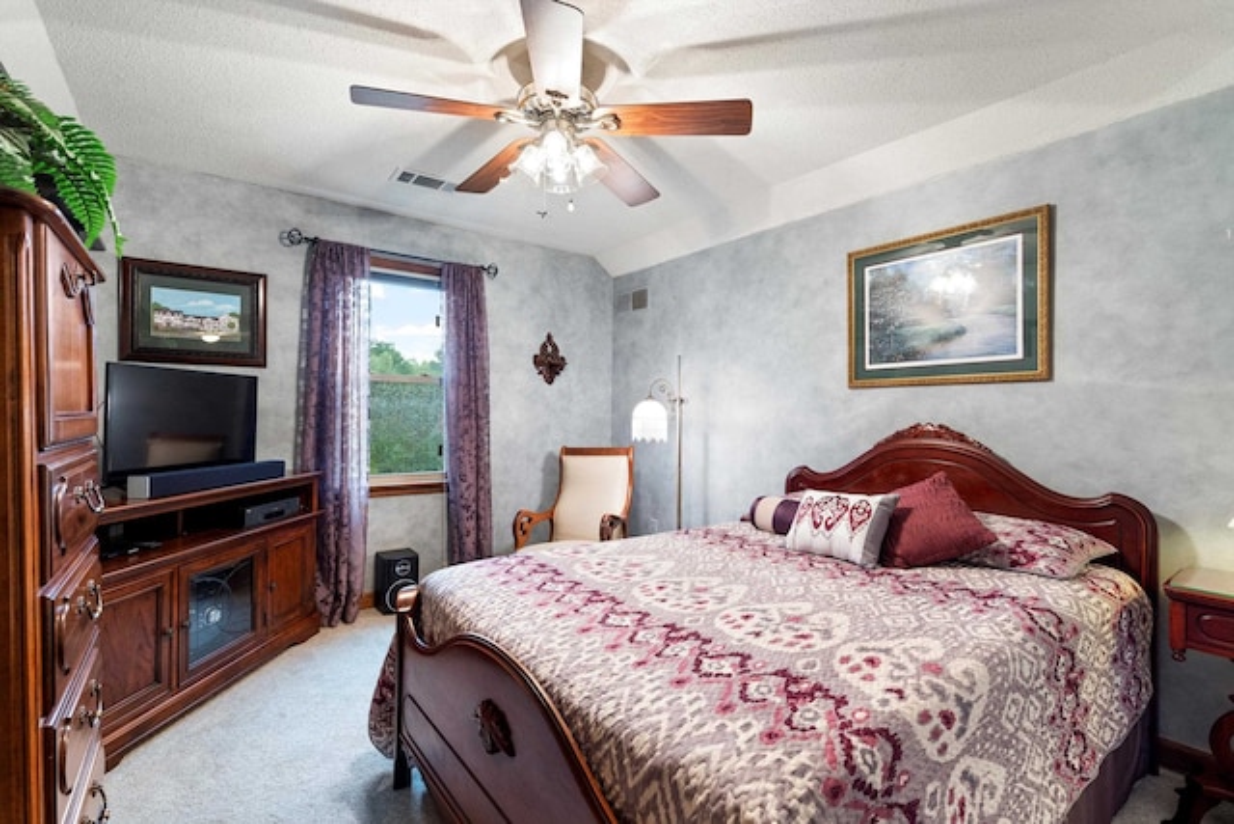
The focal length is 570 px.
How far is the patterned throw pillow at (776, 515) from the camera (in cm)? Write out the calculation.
Opposite edges: (746, 515), (795, 515)
Real span ~ 25.4 cm
Span in pixels = 795 - 746 = 49 px
Depth = focal length * real span / span in pixels = 570 * 25.4 / 49 = 295.5 cm
